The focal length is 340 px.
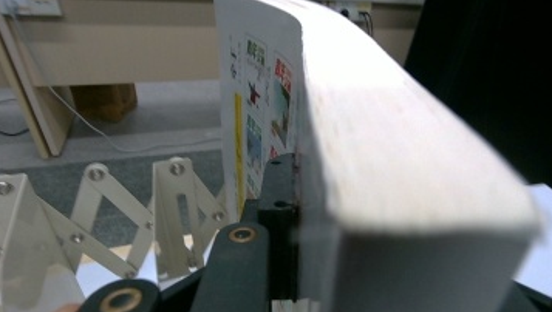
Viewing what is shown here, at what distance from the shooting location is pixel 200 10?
128.0cm

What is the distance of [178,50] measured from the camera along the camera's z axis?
53.29 inches

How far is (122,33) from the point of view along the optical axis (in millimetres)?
1267

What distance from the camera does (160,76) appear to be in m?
1.408

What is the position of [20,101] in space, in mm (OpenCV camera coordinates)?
(-962, -207, 1320)

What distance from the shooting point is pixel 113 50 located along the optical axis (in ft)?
4.263

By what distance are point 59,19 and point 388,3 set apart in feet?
4.191

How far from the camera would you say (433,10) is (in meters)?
1.245

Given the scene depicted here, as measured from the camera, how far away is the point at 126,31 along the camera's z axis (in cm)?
126.7

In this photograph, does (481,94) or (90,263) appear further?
(481,94)

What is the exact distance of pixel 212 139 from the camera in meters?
1.698

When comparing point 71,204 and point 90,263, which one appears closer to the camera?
point 90,263

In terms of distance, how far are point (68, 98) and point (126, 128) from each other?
0.273 metres

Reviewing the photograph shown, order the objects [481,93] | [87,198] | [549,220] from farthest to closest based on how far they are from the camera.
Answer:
[481,93] > [549,220] > [87,198]

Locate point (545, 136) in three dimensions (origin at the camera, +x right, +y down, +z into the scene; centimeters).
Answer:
(91.4, -6.6, 107.6)

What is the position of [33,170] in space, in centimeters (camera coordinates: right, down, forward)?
(-99.1, 6.1, 142.4)

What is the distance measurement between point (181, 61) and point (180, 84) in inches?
32.16

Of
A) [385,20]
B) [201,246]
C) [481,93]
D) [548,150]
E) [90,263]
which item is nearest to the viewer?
[201,246]

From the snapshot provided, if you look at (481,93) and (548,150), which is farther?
(481,93)

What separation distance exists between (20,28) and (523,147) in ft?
5.938

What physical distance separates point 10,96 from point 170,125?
90.6 cm

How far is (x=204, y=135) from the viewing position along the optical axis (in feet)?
5.663

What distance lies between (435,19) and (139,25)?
1115 mm
